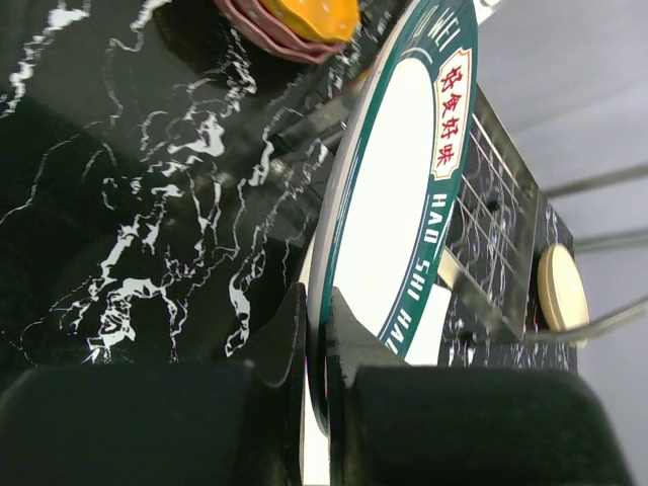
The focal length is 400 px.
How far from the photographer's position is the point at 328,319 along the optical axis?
11.2cm

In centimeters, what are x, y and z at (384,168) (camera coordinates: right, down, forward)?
(3.0, -4.0, 20.2)

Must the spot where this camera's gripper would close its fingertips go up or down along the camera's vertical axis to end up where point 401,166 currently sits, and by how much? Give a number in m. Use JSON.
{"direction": "up", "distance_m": 0.063}

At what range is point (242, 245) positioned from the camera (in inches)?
13.30

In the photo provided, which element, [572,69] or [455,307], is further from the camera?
[572,69]

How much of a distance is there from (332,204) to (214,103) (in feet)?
0.905

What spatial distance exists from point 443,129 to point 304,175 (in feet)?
0.631

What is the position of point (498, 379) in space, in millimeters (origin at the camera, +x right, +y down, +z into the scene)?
(15, 11, 34)

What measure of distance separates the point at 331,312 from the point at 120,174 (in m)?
0.233

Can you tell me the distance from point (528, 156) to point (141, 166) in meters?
0.755

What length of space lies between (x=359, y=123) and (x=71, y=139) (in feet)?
0.775

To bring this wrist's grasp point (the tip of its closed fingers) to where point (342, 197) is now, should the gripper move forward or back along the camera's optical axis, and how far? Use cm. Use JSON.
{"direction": "back", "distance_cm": 3.6}

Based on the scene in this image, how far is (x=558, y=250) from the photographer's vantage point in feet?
2.556

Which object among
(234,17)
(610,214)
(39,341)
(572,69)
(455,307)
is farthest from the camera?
(610,214)

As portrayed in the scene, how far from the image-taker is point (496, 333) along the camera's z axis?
52.4cm

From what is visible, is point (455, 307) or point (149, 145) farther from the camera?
point (455, 307)

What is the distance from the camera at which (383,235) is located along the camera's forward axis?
22.6cm

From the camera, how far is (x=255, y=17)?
0.348m

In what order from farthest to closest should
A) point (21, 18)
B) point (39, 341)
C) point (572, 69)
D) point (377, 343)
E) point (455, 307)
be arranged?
point (572, 69)
point (455, 307)
point (21, 18)
point (39, 341)
point (377, 343)

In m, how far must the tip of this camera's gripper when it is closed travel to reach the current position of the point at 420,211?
0.127

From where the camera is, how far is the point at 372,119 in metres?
0.118

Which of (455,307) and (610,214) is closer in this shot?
(455,307)

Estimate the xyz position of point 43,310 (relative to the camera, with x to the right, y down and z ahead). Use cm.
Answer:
(-17.1, 3.9, 23.6)

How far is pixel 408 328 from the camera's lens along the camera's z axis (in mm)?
255

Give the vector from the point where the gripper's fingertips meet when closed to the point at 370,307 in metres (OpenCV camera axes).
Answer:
(0.028, 0.016, 0.084)

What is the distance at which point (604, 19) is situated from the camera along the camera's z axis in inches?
21.57

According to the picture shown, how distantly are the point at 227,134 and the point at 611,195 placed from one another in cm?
84.5
